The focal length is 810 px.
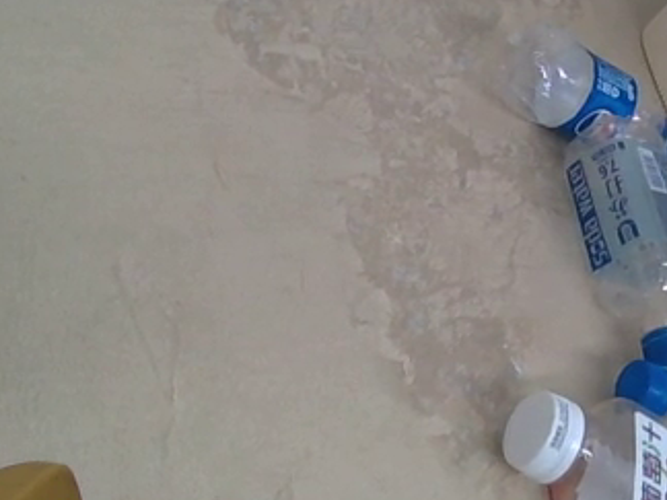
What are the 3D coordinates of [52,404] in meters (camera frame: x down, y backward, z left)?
(0.056, -0.305, 0.101)

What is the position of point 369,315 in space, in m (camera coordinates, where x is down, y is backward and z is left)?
(0.032, -0.392, -0.018)

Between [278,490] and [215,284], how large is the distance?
0.091 m

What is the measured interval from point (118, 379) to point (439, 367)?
0.156 metres

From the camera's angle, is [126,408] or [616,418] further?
[616,418]

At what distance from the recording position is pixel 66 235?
33.8cm

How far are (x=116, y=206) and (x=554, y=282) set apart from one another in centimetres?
25.6

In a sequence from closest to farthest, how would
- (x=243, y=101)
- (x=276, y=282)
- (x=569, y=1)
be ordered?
(x=276, y=282), (x=243, y=101), (x=569, y=1)

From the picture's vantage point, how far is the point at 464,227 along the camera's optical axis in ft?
1.496

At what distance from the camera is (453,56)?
531mm

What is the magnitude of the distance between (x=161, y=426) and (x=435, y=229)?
191mm

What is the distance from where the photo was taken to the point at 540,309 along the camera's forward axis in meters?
0.453

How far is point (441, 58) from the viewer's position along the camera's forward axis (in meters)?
0.524

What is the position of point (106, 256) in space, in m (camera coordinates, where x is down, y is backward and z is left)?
(0.002, -0.342, 0.094)

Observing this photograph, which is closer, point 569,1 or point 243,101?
point 243,101

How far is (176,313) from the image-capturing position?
1.132ft

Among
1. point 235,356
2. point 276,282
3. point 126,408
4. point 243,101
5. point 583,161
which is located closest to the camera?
point 126,408

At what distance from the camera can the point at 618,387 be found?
435mm

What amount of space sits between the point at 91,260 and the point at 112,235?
0.015 meters

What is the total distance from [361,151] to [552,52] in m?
0.149

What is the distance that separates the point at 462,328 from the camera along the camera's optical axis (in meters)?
0.418

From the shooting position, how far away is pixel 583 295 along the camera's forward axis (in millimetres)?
478

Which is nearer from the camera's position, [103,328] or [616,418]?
[103,328]
